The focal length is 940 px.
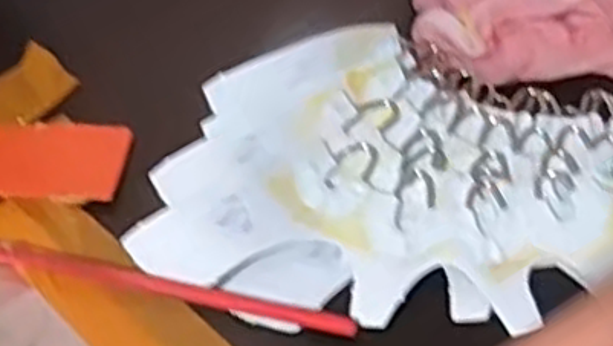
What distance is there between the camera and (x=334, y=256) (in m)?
0.41

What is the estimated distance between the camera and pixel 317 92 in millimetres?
449

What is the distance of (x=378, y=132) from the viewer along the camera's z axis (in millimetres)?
438

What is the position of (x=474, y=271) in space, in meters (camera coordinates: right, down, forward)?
(0.071, 0.042, 0.395)

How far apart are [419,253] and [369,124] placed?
0.07 m

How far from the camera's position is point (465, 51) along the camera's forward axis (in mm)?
473

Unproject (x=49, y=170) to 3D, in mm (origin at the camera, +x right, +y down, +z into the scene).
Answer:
(-123, -1, 457)

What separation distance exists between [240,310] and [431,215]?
0.09 metres

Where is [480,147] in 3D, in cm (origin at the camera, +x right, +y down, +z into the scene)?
(8.0, -1.2, 42.9)

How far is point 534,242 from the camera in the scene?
405 millimetres

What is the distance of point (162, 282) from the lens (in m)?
0.41

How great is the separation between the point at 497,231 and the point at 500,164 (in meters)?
0.04

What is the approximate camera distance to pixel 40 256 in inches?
16.67

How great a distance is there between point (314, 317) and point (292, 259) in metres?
0.03

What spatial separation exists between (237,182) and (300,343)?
78 mm

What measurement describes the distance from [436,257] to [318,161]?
0.07 metres

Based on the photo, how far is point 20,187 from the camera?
0.45m

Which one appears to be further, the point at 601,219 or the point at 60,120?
the point at 60,120

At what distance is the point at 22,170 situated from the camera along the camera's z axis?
460 millimetres

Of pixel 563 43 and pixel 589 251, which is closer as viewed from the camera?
pixel 589 251
